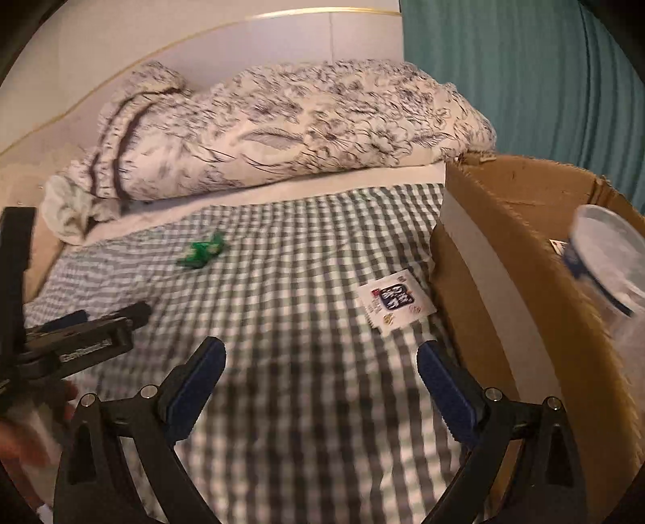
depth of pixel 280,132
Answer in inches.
16.2
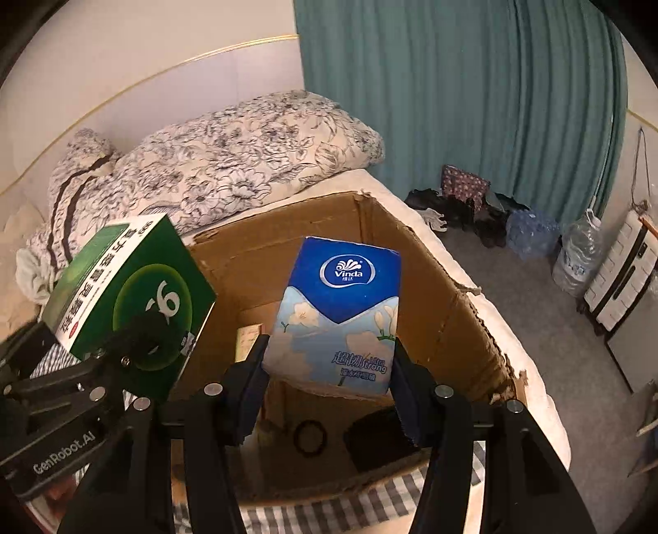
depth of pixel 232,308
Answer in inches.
13.8
